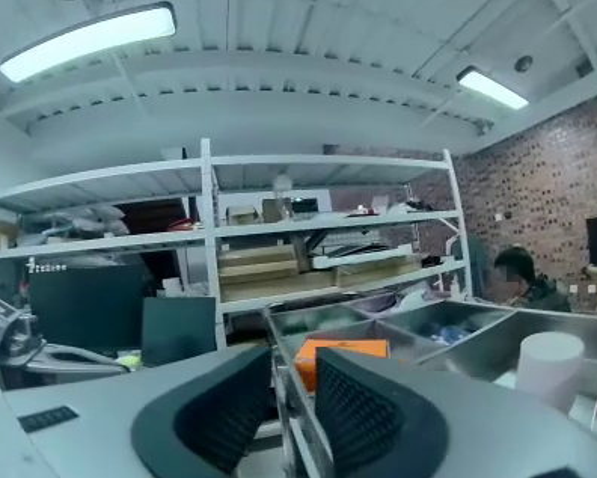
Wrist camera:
Could you figure out which of the spot at (379, 278) and the spot at (465, 246) is farther away? Return JSON. Answer: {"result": "spot at (465, 246)"}
how far behind the spot at (299, 101), depth-wise, is the spot at (157, 211)? Give it in metres. Return JSON. Answer: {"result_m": 1.39}
Please determine how far apart the spot at (143, 137) and the spot at (299, 101) are. Give it in metres. Return JSON. Answer: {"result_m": 1.52}
Work out how far the spot at (448, 249) is from the camera's viewpoint. Give it in metres. Return JSON. Answer: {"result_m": 3.02}
the depth at the spot at (495, 255)? Give it in metres. Return JSON. Answer: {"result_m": 2.63}
Estimate how far the spot at (379, 278) lies from the spot at (495, 255) in the physical scene. Give it in metres. Return JSON. Answer: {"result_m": 2.59}
